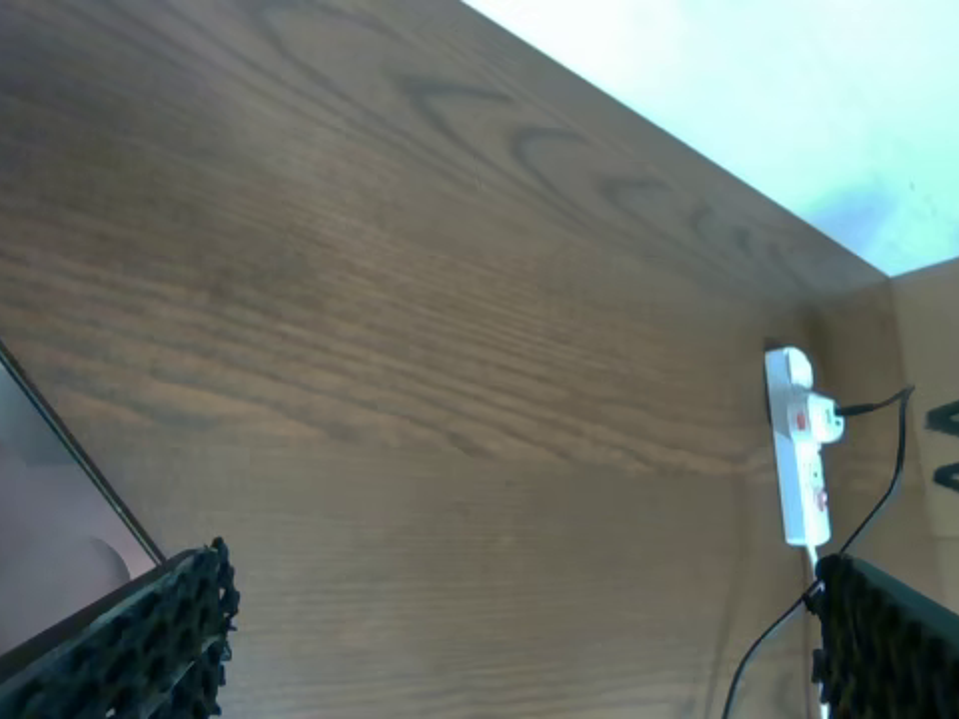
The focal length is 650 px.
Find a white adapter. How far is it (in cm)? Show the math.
Position in the image: (806, 420)
Edge pixels: (798, 350), (822, 544)
Span in pixels = sqrt((822 - 798)^2 + (544 - 350)^2) = 195 px
Physical span ≈ 20.4 cm
Distance from the camera = focal length * physical span / span in pixels = 650 * 20.4 / 195 = 68.0 cm
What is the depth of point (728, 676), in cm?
55.3
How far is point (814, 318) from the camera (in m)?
0.825
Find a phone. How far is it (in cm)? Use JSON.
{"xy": [24, 542], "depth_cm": 25.4}
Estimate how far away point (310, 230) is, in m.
0.375
